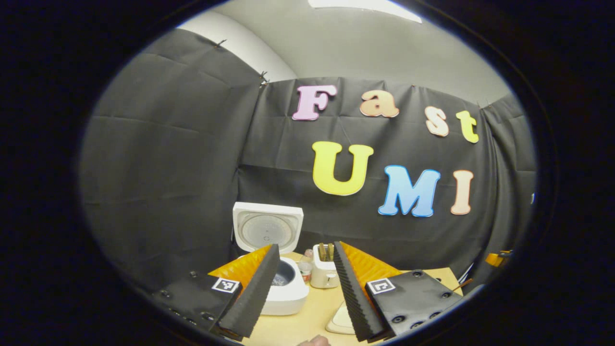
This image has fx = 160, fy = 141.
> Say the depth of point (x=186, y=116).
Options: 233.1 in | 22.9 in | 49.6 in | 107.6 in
22.9 in
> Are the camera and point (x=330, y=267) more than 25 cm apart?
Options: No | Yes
Yes
